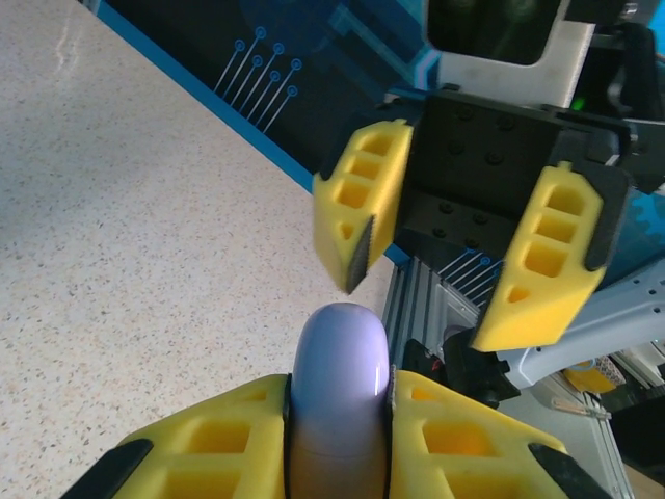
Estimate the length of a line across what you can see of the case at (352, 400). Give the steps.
True size ≈ 1.9 cm
Opposite edges: (290, 400), (388, 400)
Apparent size = 388 − 290 = 98 px
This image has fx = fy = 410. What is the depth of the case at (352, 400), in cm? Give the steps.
Depth = focal length × true size / apparent size = 410 × 1.9 / 98 = 7.9 cm
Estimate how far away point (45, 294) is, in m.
0.34
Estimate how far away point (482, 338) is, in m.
0.12
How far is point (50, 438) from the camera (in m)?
0.29
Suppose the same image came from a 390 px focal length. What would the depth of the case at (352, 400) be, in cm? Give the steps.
Depth = focal length × true size / apparent size = 390 × 1.9 / 98 = 7.6 cm
